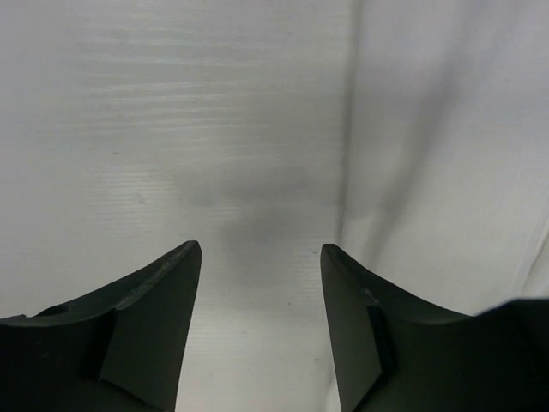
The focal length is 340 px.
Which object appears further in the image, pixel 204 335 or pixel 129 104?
pixel 204 335

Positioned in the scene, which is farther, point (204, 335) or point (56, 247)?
point (204, 335)

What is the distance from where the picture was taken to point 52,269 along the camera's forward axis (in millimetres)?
179

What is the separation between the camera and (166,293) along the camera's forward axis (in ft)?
0.343

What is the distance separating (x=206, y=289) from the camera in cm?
18.8

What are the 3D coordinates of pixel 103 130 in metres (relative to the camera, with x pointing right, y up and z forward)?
(-0.072, 0.035, 0.143)

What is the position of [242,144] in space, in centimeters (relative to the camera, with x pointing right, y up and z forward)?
(-1.3, 2.9, 14.8)

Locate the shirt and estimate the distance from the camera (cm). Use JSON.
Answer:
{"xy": [447, 128], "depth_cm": 14.5}

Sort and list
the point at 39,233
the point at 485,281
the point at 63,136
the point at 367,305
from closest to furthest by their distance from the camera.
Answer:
1. the point at 367,305
2. the point at 63,136
3. the point at 39,233
4. the point at 485,281

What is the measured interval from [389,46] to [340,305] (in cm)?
10.1

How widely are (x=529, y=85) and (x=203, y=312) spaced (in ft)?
0.635

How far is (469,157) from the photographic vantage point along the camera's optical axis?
15.3 cm

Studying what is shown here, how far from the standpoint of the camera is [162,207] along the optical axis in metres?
0.162

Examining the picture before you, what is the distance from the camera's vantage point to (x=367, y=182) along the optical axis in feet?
0.521

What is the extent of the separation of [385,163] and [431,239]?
0.053 m

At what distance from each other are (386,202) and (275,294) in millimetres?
80

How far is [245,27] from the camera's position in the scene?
0.127 m

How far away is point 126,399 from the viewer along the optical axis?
79mm
